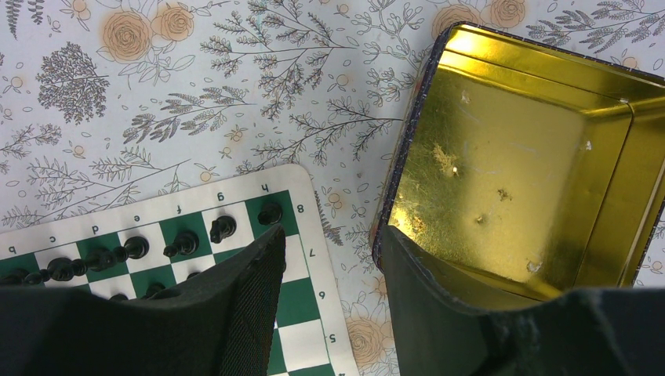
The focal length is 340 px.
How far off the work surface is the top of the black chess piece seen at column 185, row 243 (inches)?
~1.3 inches
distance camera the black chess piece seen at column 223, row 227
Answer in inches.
~10.3 inches
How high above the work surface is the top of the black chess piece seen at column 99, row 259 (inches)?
~1.6 inches
